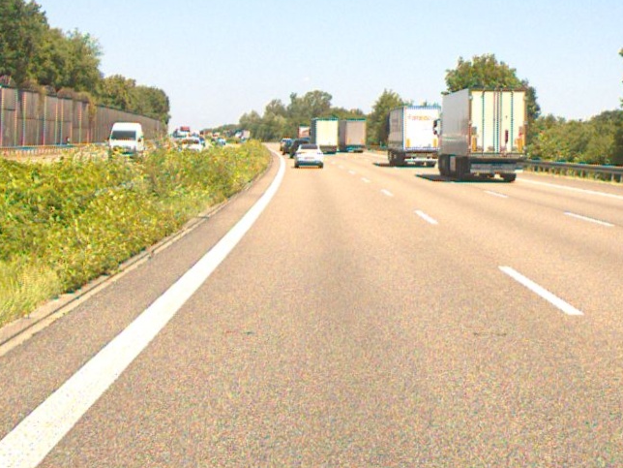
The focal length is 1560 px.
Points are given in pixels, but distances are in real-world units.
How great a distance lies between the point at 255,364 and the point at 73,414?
88.1 inches

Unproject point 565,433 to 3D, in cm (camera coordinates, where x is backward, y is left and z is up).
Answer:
(-864, -140, -105)

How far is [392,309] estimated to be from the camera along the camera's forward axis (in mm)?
15276

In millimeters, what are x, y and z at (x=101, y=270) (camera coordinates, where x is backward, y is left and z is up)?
(-18498, 2462, -399)

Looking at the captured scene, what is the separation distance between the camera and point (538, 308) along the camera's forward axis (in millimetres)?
15374

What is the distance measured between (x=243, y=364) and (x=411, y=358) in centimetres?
127

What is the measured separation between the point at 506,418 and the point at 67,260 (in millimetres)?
9186

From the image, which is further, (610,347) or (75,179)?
(75,179)

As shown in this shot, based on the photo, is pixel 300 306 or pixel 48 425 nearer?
pixel 48 425

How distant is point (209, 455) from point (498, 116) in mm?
60238

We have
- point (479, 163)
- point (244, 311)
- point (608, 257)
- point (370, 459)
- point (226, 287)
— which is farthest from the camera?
point (479, 163)

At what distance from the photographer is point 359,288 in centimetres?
1765

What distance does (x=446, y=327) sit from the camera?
13.7 meters

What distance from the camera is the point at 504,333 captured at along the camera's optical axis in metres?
13.3

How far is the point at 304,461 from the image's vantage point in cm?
792

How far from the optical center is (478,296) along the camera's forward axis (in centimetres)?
1651

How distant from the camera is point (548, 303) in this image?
52.2ft

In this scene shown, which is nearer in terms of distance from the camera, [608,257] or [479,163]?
[608,257]

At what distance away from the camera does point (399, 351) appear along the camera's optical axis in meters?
12.1

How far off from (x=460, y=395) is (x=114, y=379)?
7.71 feet

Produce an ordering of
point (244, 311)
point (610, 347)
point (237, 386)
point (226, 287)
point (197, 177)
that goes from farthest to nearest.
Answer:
point (197, 177)
point (226, 287)
point (244, 311)
point (610, 347)
point (237, 386)

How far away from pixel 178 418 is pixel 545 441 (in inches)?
83.1

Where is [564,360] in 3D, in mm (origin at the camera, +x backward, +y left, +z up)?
(-11628, -1888, -901)
